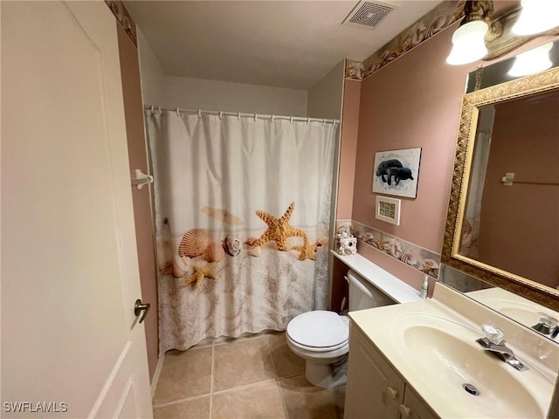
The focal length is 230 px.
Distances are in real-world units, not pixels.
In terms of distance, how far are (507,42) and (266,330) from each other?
2345mm

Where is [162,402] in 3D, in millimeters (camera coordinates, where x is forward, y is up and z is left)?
(1486, -1236, 751)

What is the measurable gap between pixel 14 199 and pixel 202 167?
1273 mm

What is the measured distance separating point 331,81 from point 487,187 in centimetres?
145

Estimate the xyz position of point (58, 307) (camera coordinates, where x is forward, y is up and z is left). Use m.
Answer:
(0.52, -0.22, 0.49)

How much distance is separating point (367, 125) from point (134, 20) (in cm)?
163

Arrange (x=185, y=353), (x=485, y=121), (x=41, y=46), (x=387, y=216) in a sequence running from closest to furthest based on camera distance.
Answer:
(x=41, y=46)
(x=485, y=121)
(x=387, y=216)
(x=185, y=353)

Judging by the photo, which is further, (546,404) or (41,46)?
(546,404)

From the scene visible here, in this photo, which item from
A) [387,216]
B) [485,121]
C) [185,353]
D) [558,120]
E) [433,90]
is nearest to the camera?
[558,120]

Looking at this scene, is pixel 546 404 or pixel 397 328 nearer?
pixel 546 404

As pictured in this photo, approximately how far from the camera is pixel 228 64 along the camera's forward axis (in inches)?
74.9

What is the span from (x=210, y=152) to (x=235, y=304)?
3.99ft

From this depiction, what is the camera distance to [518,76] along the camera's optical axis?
0.90m

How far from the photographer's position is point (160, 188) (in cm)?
164

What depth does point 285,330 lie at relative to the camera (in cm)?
209

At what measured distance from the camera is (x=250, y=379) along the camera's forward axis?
5.43ft

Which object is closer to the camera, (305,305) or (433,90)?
(433,90)

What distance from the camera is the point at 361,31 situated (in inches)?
56.1

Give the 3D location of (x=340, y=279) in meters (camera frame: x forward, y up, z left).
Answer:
(2.08, -0.63, -0.54)

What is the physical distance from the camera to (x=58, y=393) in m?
0.50

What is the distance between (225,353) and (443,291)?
5.33ft

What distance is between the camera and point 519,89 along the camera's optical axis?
2.94 ft

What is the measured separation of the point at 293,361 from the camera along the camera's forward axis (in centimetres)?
181
